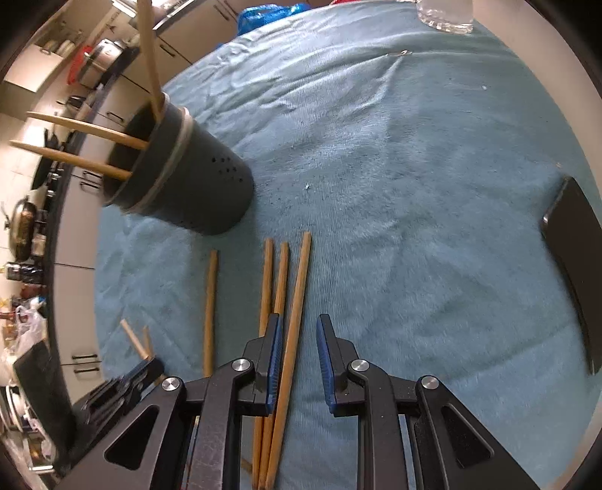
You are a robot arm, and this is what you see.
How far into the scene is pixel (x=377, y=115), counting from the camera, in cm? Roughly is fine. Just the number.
15
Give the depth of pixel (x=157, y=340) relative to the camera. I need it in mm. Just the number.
207
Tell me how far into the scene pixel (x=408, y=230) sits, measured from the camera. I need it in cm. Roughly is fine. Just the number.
13
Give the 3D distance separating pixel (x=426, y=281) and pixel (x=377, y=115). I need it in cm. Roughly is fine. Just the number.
13
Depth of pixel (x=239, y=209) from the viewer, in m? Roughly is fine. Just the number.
0.17
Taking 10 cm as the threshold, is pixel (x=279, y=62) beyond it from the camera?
yes
